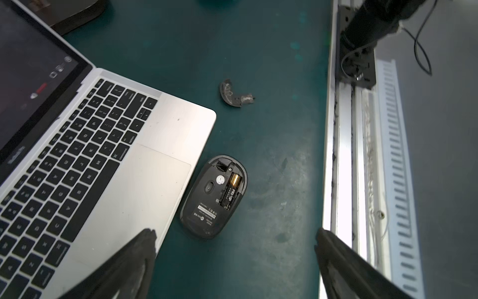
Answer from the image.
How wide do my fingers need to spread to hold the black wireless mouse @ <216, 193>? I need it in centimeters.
roughly 5.7 cm
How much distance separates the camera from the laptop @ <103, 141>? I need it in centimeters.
Roughly 23.1 cm.
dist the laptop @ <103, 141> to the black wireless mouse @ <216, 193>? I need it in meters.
Around 0.174 m, point to point.
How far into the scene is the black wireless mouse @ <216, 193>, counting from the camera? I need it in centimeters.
The depth is 19.8 cm.
